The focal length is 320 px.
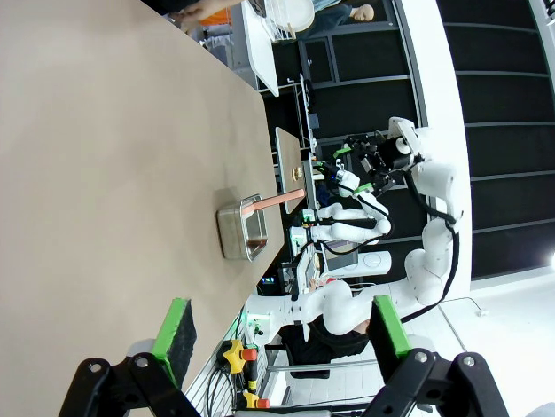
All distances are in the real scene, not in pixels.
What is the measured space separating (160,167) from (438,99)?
3901mm

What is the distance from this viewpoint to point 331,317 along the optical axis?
3.394 ft

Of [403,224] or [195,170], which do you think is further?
[403,224]

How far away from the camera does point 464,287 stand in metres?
3.630

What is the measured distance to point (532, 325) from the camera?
2.627 metres

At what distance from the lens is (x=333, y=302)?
1059 millimetres

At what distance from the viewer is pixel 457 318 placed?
3212 millimetres

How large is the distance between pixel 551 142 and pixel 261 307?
14.714 feet

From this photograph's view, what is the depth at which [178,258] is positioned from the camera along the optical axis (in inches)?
18.01

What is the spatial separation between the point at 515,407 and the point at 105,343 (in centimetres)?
305.1

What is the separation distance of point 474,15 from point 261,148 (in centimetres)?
415.2

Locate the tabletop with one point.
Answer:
(102, 157)

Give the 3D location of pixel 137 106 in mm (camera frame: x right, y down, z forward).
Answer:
(-187, -138, 390)

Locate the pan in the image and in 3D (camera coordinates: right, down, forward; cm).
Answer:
(242, 229), at (-6.7, 4.0, 61.5)

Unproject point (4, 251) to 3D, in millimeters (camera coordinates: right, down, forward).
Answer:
(-208, 31, 180)

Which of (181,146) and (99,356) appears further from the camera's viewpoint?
(181,146)

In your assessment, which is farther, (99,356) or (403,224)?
(403,224)

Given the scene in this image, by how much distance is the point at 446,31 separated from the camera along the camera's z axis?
3.274 m

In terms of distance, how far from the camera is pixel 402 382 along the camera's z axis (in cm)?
8.5
